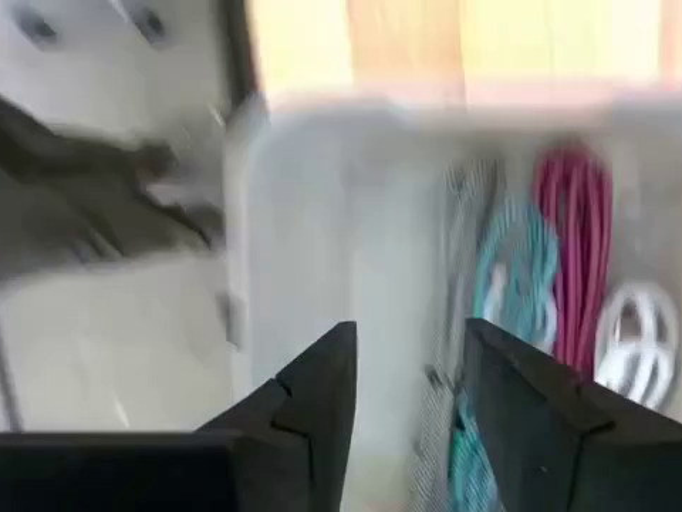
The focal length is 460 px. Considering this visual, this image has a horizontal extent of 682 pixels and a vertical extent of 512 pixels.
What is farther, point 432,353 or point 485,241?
point 432,353

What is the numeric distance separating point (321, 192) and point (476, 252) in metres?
0.068

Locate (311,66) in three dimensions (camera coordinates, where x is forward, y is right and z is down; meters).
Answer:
(0.204, -0.013, -0.084)

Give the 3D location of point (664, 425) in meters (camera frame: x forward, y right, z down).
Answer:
(0.056, 0.042, 0.022)

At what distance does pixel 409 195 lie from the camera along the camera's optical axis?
0.191m

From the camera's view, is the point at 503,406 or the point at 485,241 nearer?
the point at 503,406

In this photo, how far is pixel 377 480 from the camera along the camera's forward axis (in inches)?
8.68

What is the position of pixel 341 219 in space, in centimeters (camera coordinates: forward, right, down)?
(19.9, 0.1, -1.6)

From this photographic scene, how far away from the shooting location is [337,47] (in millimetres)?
198

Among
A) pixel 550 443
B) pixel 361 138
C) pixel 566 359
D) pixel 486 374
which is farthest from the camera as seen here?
pixel 361 138

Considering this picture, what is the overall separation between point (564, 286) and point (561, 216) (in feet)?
0.085

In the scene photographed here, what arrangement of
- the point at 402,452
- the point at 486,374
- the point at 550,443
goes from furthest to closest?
the point at 402,452 → the point at 486,374 → the point at 550,443

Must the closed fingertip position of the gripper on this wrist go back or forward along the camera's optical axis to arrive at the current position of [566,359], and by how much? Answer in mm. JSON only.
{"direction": "forward", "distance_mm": 54}

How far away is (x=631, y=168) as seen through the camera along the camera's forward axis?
16.4cm

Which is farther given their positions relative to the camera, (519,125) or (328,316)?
(328,316)

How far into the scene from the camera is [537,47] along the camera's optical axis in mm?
169

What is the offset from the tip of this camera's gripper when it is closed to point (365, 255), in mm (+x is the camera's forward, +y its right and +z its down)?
(94, -5, -19)

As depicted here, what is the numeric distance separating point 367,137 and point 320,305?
2.92 inches

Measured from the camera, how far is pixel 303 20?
0.661 ft

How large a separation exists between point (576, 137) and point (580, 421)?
14.2 cm

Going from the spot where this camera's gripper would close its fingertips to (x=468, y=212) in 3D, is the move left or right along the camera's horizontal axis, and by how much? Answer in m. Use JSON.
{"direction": "right", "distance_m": 0.035}

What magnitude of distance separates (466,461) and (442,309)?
0.063 m

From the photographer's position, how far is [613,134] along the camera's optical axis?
16.5cm

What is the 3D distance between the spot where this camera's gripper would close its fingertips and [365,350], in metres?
0.108

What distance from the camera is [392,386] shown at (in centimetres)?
21.1

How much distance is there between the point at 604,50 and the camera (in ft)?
0.528
